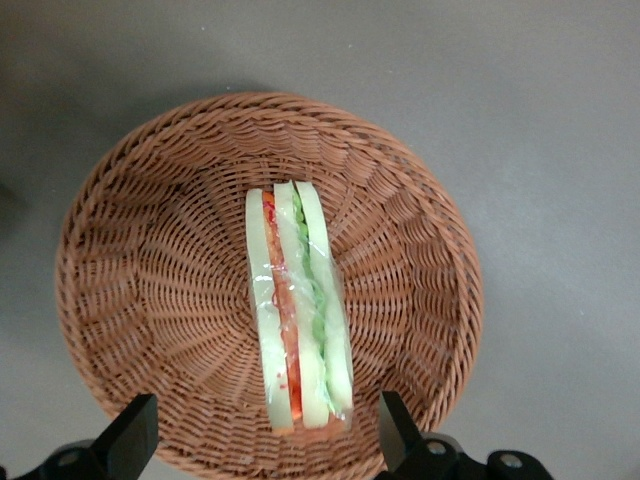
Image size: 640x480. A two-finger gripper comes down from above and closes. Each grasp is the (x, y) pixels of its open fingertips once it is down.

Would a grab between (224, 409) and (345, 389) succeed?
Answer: No

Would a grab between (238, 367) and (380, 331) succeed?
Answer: Yes

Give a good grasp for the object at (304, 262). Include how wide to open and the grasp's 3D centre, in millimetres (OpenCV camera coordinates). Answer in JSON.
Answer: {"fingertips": [[253, 346], [360, 322]], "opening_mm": 63, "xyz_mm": [-10, 51, 220]}

